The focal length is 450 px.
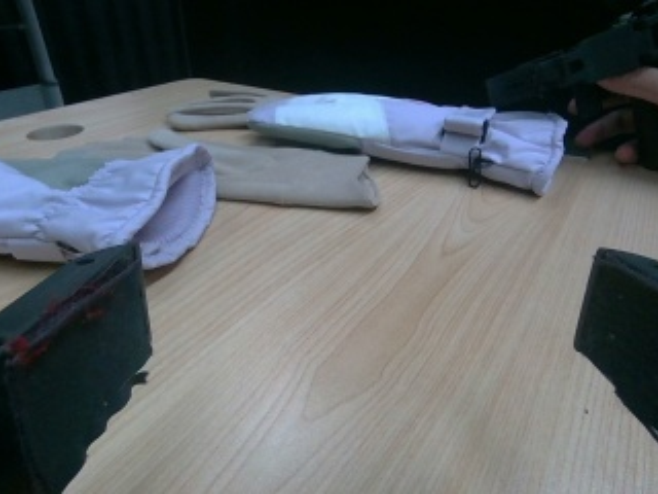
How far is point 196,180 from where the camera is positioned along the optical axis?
0.864 feet

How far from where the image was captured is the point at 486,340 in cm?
19.0

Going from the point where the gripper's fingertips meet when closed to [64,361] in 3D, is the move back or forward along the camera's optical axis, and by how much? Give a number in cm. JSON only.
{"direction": "back", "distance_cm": 4.7}

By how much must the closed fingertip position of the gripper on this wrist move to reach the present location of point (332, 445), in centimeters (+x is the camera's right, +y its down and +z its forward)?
(-0.7, 5.8, 3.3)

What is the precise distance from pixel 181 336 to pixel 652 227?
0.278 m

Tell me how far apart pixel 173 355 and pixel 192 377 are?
0.052ft

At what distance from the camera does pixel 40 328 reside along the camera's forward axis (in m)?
0.063

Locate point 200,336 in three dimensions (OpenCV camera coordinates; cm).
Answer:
(-5.5, 3.8, 18.9)

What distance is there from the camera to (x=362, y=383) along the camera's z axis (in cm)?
16.9

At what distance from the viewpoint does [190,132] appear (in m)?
0.423

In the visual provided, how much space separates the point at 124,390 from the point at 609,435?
15.4 centimetres

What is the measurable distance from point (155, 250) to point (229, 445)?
111 mm

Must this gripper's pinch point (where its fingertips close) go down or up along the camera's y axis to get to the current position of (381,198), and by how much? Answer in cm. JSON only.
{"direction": "up", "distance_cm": 4.0}

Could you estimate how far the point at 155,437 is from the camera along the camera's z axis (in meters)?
0.148

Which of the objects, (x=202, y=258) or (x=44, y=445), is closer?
(x=44, y=445)

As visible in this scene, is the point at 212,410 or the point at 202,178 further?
the point at 202,178

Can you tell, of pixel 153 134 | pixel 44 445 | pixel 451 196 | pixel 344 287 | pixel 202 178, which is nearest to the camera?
pixel 44 445

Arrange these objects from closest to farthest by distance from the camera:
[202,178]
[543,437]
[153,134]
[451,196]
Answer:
[543,437] < [202,178] < [451,196] < [153,134]

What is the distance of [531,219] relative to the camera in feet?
0.926

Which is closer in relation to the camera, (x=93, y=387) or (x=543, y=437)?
(x=93, y=387)

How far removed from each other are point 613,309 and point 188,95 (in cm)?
56.1

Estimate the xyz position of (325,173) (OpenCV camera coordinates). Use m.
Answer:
(-0.002, -0.052, 0.320)

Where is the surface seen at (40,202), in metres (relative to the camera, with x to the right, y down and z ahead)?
(-0.145, -0.022, 0.220)

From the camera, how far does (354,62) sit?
638 mm

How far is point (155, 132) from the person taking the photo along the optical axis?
1.213ft

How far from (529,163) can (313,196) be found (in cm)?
14.6

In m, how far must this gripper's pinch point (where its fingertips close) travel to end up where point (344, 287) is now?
0.107
